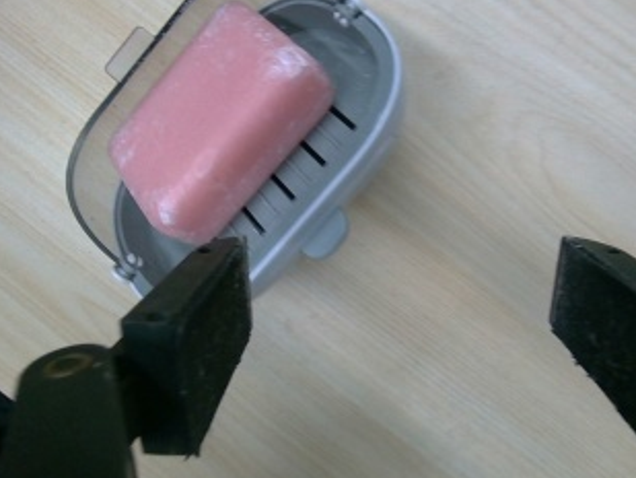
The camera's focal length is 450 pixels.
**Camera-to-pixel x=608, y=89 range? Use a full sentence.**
Measured from the camera, pixel x=608, y=89 is 18.2 cm away.

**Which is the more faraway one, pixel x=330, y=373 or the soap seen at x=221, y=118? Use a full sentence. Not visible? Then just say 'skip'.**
Between the soap seen at x=221, y=118 and pixel x=330, y=373, the one that lies farther from the camera is pixel x=330, y=373.

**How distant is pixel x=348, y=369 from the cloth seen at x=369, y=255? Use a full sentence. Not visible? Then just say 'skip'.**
skip

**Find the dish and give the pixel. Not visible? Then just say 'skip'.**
x=381, y=124

